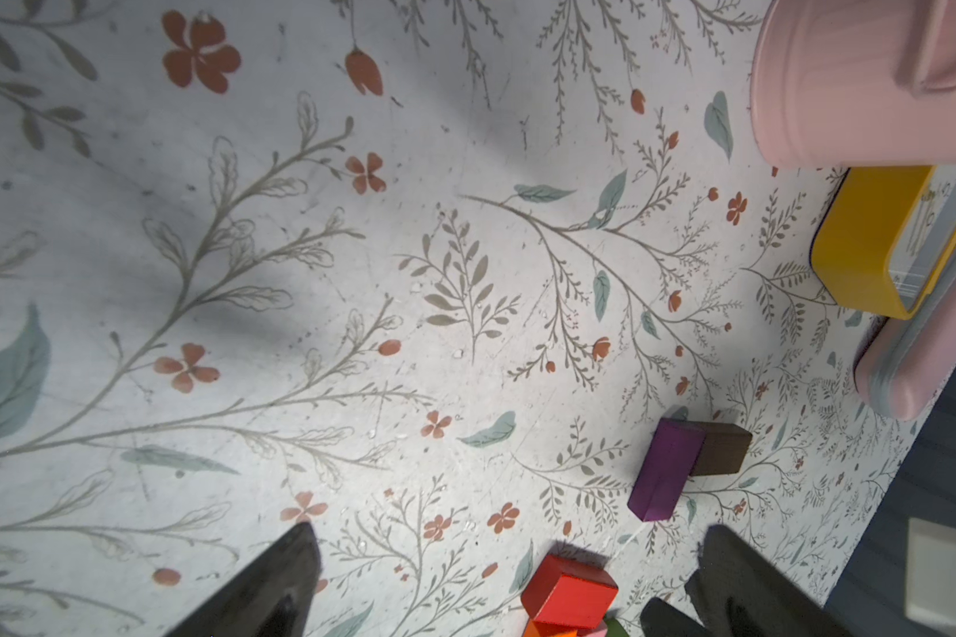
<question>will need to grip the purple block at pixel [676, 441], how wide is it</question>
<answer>2.9 cm</answer>
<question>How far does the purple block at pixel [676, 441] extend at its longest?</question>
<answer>6.1 cm</answer>
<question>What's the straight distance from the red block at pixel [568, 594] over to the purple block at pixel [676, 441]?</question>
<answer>10.1 cm</answer>
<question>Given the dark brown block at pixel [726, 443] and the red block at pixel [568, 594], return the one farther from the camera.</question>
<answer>the dark brown block</answer>
